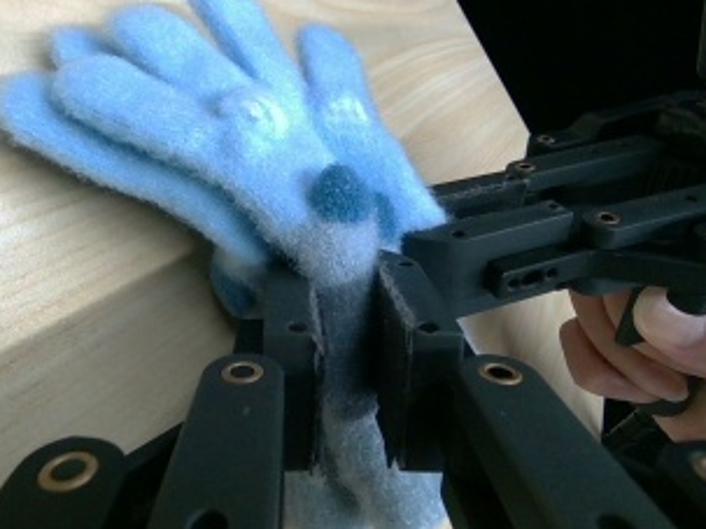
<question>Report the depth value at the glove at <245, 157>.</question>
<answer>around 8.3 cm</answer>
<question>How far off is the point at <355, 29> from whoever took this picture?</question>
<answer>around 23.0 cm</answer>
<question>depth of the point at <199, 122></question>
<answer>around 8.3 cm</answer>
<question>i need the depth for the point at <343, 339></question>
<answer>around 8.9 cm</answer>
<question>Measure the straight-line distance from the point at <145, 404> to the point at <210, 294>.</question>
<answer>around 3.0 cm</answer>
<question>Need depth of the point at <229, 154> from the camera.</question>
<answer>around 8.3 cm</answer>
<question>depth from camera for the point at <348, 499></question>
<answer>around 8.4 cm</answer>
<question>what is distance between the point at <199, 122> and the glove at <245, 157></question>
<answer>around 1.0 cm</answer>
